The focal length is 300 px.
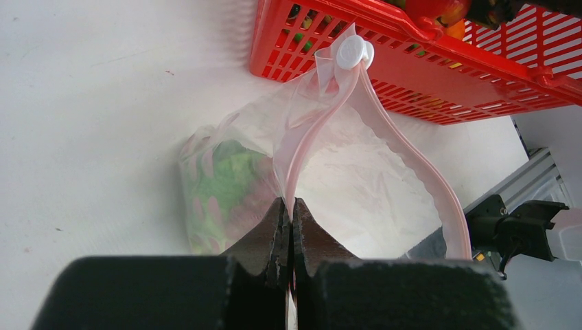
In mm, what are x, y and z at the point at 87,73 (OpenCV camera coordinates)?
(-266, -120, 377)

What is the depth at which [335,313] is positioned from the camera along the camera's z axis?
0.099 feet

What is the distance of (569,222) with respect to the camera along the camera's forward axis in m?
0.41

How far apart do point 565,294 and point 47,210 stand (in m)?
0.95

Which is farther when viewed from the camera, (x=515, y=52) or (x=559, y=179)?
(x=559, y=179)

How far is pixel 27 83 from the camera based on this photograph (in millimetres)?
355

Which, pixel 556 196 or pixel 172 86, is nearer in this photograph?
pixel 172 86

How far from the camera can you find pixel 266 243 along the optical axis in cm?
8.8

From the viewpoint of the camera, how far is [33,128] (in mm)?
351

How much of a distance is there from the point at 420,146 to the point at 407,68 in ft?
0.79

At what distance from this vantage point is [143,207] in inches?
14.95

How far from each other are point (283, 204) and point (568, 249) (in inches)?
17.52

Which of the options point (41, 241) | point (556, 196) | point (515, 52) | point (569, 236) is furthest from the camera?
point (556, 196)

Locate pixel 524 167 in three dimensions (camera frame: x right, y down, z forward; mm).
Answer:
(516, -1, 662)

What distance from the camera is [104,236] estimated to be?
36.2 cm

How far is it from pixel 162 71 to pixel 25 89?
0.513 ft

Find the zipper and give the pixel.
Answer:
(421,166)

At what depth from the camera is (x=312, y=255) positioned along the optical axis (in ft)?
0.26
